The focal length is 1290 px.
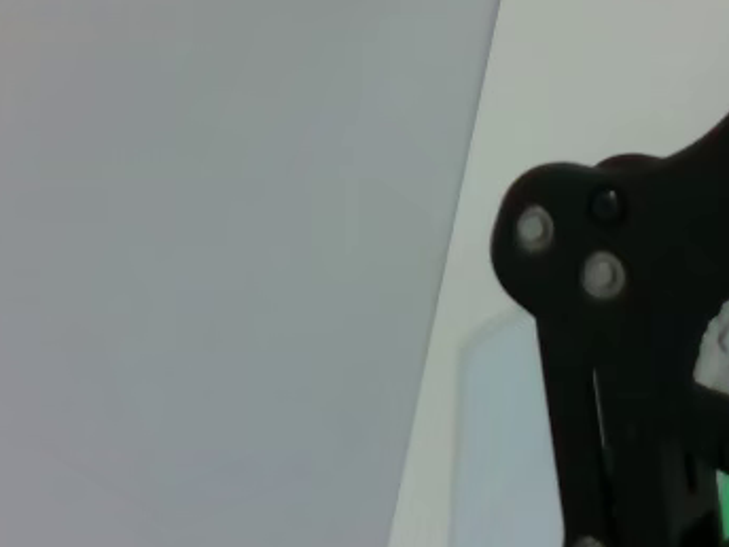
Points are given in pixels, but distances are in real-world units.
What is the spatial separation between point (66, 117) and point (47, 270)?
0.059m

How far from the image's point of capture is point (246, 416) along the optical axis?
1.468 feet

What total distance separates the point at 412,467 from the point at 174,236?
0.408 ft

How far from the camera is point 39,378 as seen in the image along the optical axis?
1.301ft

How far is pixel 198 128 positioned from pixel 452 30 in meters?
0.182

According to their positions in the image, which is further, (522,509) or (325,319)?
(325,319)

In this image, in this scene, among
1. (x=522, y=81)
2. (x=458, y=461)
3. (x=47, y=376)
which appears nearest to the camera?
(x=47, y=376)

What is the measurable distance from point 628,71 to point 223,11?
16.1 centimetres

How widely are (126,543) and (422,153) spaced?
0.239 metres

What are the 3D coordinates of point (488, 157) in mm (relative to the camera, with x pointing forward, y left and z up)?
(567, -54, 50)

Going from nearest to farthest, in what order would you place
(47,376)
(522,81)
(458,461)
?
1. (47,376)
2. (458,461)
3. (522,81)

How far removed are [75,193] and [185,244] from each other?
0.148 ft

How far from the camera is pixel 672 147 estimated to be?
1.509ft

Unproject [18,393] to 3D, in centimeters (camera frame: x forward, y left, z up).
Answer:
(39.0, 10.6, -3.7)

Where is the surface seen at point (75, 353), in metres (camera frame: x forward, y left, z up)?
(0.408, 0.092, -0.025)

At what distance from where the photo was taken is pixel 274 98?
20.27 inches

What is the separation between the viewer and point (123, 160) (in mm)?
450

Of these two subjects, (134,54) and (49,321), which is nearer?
(49,321)

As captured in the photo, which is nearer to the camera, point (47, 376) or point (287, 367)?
point (47, 376)

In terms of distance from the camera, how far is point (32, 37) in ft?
1.454

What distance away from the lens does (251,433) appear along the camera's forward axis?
1.462 feet

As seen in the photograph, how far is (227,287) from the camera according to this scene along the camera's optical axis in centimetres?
46.2

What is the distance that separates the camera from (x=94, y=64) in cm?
45.7
